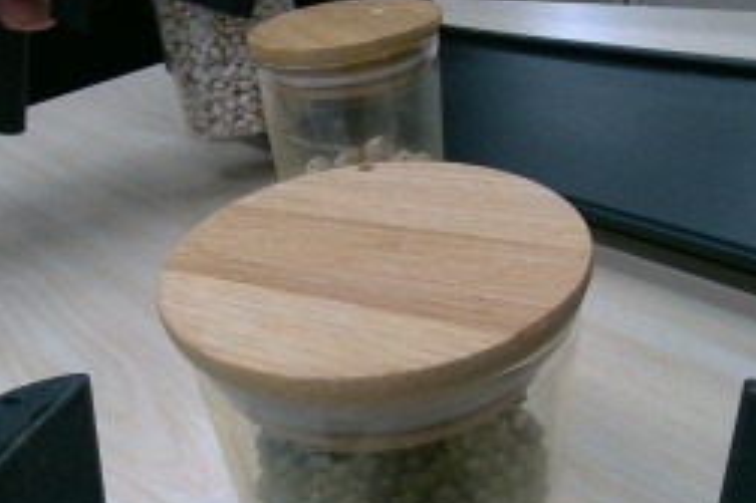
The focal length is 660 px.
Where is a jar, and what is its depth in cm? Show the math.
Position in the image: (347, 82)
Opposite edges: (266, 94), (439, 73)
Size in pixels = sqrt((439 - 266)^2 + (94 - 73)^2) = 174 px
True size: about 7.0 cm
Distance from the camera = focal length * true size / size in pixels = 660 * 7.0 / 174 = 26.6 cm
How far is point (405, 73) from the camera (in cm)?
25.0
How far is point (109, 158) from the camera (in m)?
0.478
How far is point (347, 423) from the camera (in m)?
0.112
